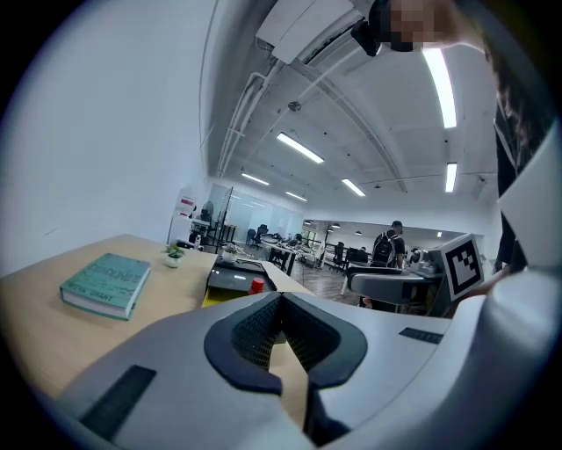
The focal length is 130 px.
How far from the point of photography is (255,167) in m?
5.499

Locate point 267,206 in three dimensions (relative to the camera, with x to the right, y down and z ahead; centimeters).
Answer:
(-59.2, -73.2, 550.9)

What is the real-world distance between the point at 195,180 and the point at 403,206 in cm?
680.6

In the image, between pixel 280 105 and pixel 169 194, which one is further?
pixel 280 105

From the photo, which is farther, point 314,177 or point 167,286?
point 314,177

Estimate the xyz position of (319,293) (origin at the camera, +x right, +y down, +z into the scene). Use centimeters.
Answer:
(78.2, 144.6, 251.0)

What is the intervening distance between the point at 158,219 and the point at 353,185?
4453mm

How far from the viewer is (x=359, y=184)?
4.753 m

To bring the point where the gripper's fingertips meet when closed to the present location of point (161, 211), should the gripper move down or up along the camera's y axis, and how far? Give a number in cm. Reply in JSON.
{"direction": "up", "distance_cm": 20.2}

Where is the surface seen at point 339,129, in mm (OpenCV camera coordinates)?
(1405, -2302, 2667)

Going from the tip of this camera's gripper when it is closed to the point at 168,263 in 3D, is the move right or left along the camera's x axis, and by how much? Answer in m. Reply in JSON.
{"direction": "left", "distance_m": 0.456}

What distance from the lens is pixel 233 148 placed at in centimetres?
317.8

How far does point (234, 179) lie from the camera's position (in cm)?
534.0

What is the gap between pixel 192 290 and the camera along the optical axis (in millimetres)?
353

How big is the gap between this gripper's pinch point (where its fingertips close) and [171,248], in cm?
56.1

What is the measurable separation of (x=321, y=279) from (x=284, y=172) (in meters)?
4.652

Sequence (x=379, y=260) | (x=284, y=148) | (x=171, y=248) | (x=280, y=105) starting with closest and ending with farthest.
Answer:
1. (x=171, y=248)
2. (x=379, y=260)
3. (x=280, y=105)
4. (x=284, y=148)

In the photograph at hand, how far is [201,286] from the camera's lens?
394mm

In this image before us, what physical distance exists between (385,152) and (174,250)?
4.023 meters

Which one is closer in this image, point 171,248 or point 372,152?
point 171,248

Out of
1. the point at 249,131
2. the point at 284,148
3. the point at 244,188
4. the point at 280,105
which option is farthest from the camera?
the point at 244,188

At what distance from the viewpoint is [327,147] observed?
3455 mm

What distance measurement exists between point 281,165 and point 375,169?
11.721 feet

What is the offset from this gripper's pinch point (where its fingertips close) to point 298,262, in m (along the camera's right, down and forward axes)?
(0.652, 1.456, 5.006)

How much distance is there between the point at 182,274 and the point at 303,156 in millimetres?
4809

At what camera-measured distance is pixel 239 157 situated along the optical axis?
524.3 centimetres

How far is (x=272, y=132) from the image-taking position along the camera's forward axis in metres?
3.421
